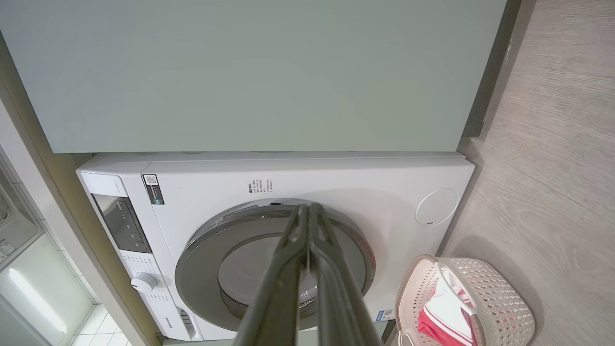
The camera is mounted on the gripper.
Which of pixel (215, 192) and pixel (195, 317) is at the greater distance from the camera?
pixel (195, 317)
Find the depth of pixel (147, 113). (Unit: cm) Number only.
40.3
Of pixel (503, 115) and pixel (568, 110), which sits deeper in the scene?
pixel (503, 115)
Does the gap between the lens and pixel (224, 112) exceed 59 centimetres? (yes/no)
No.
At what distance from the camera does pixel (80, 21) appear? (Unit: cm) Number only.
32.4
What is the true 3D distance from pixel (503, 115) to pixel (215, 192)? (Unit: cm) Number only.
65.0
